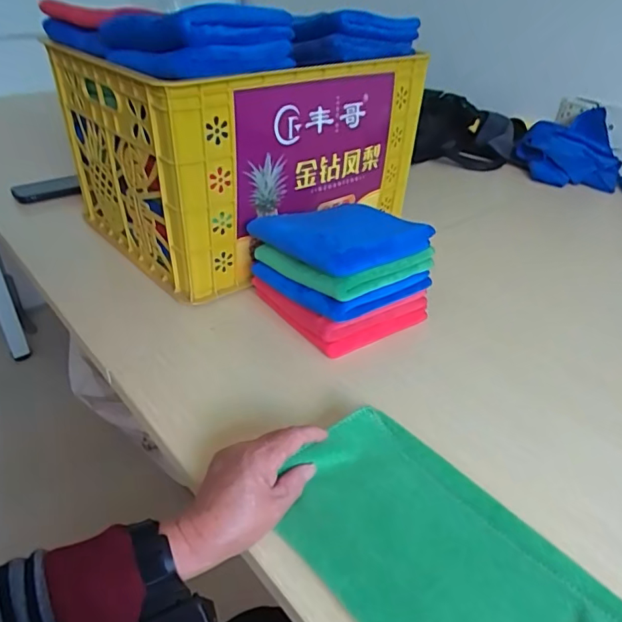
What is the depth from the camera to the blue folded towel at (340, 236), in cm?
64.5
